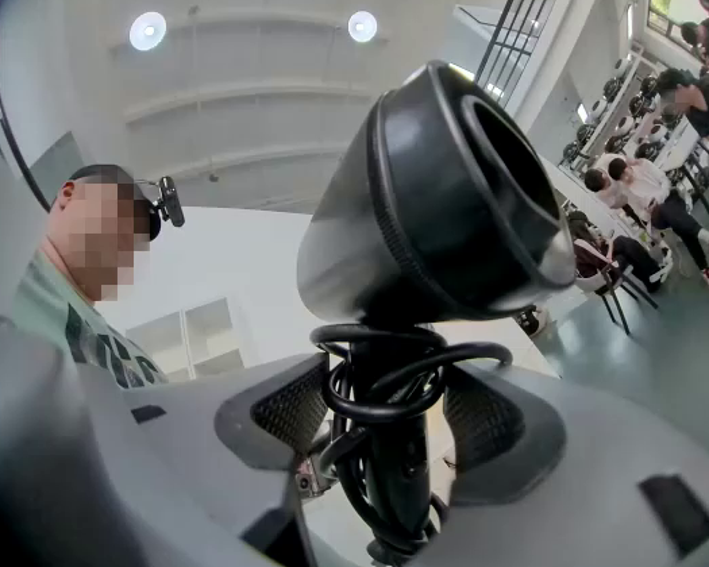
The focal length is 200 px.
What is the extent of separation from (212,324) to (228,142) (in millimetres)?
4329

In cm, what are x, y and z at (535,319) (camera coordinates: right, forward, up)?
(333.4, 297.1, -77.6)

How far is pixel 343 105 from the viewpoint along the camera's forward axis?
390.0cm

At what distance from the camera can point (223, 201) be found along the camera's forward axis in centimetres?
437.6

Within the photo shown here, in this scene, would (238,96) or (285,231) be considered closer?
(285,231)

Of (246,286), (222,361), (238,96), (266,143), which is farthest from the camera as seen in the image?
(266,143)

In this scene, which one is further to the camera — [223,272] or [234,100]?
[234,100]

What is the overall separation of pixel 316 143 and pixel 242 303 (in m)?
4.817

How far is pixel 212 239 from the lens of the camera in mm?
1539

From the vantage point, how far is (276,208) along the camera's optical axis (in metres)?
5.353

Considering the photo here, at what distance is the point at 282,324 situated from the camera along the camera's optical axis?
127.2 centimetres

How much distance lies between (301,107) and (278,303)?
4.633 metres

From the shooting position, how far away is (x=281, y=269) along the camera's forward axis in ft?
4.961

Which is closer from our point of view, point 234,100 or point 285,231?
point 285,231

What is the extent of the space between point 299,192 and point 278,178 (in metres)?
0.722

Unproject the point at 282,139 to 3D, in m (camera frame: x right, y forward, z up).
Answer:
(-1.765, 4.015, 3.273)

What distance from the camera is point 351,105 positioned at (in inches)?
156.17

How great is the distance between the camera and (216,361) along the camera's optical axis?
964mm

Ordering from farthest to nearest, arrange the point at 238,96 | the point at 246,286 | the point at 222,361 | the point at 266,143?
the point at 266,143 → the point at 238,96 → the point at 246,286 → the point at 222,361

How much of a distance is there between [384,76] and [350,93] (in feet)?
3.248

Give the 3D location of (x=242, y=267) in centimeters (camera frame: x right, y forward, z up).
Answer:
(-83.3, 144.9, 10.0)

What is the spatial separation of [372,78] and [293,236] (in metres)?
4.857

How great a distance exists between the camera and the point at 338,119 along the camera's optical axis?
4.158 m
